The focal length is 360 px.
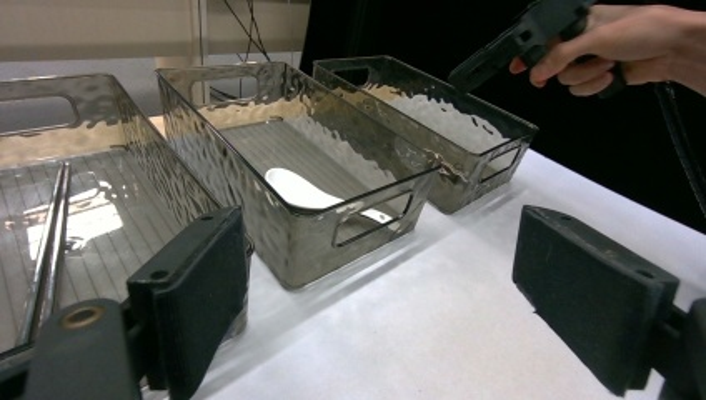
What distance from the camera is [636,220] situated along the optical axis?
0.461 m

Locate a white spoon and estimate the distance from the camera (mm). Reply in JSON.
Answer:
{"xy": [300, 190], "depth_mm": 343}

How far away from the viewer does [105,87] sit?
13.13 inches

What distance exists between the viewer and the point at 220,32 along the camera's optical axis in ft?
4.841

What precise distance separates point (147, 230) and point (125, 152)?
0.121m

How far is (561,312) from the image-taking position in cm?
8.4

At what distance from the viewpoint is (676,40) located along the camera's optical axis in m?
0.287

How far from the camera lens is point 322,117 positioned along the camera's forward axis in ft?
1.394

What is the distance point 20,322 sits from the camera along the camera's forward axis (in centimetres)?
21.3

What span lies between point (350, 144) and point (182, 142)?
0.566 ft

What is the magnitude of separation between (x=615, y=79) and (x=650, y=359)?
34.3cm

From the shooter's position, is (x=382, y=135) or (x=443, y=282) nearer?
(x=443, y=282)

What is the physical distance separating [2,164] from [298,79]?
0.963ft

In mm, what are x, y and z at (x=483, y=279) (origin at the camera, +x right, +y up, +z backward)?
(116, -70, -322)

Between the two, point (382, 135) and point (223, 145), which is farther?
point (382, 135)

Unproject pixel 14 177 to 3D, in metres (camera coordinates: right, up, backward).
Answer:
(-0.290, 0.019, -0.307)

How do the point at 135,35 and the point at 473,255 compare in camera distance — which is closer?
the point at 473,255

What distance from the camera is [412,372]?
0.785 feet
